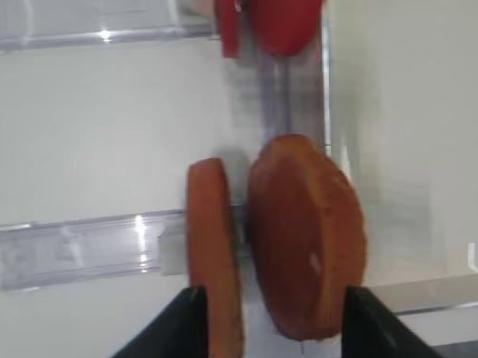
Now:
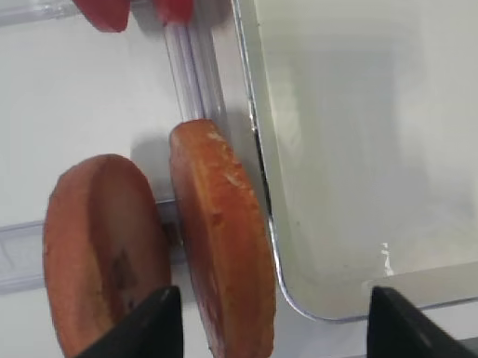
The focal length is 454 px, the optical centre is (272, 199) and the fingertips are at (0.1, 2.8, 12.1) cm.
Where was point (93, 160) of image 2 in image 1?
[210, 161]
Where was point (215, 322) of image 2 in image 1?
[303, 302]
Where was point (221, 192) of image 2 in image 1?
[331, 191]
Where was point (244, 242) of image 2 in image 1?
[348, 230]
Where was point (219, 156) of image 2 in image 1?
[325, 164]
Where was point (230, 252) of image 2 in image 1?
[338, 238]
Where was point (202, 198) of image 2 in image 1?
[315, 195]
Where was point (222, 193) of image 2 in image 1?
[332, 192]
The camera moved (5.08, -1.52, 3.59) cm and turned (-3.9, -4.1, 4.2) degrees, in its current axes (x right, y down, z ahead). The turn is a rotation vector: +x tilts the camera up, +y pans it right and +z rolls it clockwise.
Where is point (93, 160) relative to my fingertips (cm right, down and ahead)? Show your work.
Same point in image 1: (210, 161)
Lens distortion: small
Corrected for the turn = (210, 161) rotated by (3.9, 4.1, -4.2) degrees = (239, 134)
Shift in x = 239 - 93 = 146 px
Pixels from centre = 239 - 272 = -33 px
Depth = (focal length * move right - pixels from centre * move ahead) / shift = (454 * 5.08 - (-33) * 3.59) / 146 = (2306.32 - (-118.47)) / 146 = 2424.79 / 146 = 16.6 cm
Right of the camera = (x - centre x) * depth / focal length = (93 - 272) * 16.6 / 454 = -6.5 cm
Down from the camera = (y - centre y) * depth / focal length = (160 - 199) * 16.6 / 454 = -1.4 cm
Offset = (right, down, depth) - fingertips = (-6.5, -1.4, 16.6) - (0.1, 2.8, 12.1) = (-6.6, -4.2, 4.5) cm
Would the fingertips close on that exact spot? no
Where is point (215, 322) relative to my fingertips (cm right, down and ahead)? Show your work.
Same point in image 1: (303, 302)
Lens distortion: small
Corrected for the turn = (303, 302) rotated by (3.9, 4.1, -4.2) degrees = (342, 267)
Shift in x = 342 - 215 = 127 px
Pixels from centre = 342 - 272 = 70 px
Depth = (focal length * move right - pixels from centre * move ahead) / shift = (454 * 5.08 - 70 * 3.59) / 127 = (2306.32 - 251.3) / 127 = 2055.02 / 127 = 16.2 cm
Right of the camera = (x - centre x) * depth / focal length = (215 - 272) * 16.2 / 454 = -2.0 cm
Down from the camera = (y - centre y) * depth / focal length = (322 - 199) * 16.2 / 454 = 4.4 cm
Offset = (right, down, depth) - fingertips = (-2.0, 4.4, 16.2) - (0.1, 2.8, 12.1) = (-2.1, 1.6, 4.1) cm
Would the fingertips close on that exact spot? no
